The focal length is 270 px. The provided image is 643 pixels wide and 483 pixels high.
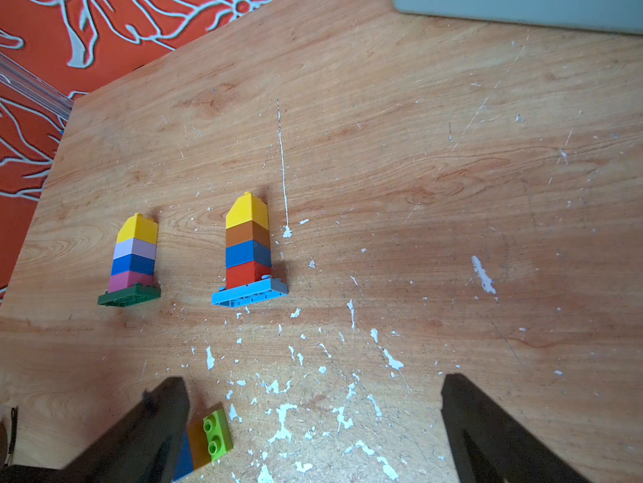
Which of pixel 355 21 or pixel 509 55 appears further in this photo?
pixel 355 21

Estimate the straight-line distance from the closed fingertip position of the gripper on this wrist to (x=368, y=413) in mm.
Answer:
139

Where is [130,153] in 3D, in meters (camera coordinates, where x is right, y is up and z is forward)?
(-0.325, 0.140, 0.447)

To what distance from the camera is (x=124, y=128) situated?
480 mm

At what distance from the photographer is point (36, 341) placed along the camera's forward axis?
390 mm

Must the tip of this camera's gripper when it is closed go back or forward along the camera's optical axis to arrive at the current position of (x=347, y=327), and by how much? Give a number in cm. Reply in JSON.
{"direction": "forward", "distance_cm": 13.6}

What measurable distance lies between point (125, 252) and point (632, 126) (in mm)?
487

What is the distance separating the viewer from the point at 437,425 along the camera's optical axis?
0.629ft

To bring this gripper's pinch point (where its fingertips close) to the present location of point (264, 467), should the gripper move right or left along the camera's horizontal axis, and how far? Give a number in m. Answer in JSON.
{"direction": "left", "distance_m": 0.045}

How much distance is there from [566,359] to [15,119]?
0.955 meters

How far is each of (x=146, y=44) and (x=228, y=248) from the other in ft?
1.664

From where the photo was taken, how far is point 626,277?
7.02 inches

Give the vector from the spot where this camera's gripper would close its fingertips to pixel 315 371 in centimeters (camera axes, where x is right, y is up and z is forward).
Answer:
(-0.3, -5.4, 13.5)

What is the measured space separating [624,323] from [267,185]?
304 millimetres

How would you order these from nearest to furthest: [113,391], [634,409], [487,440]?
[487,440], [634,409], [113,391]

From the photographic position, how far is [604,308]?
0.584 feet

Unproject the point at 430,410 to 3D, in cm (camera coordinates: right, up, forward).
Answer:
(7.6, -11.0, 19.5)

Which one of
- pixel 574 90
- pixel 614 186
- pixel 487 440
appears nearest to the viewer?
pixel 487 440

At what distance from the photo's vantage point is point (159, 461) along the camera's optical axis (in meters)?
0.083

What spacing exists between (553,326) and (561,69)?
0.197 m

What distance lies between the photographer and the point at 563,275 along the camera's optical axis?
19.0cm

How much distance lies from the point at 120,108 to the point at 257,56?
1.051 ft

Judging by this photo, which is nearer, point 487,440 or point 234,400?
point 487,440

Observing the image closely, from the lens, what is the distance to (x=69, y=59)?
537 mm

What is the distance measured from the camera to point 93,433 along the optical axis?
301 mm

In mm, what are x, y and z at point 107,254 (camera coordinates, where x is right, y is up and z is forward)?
(-317, -17, 390)

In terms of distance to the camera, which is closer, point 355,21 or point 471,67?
point 471,67
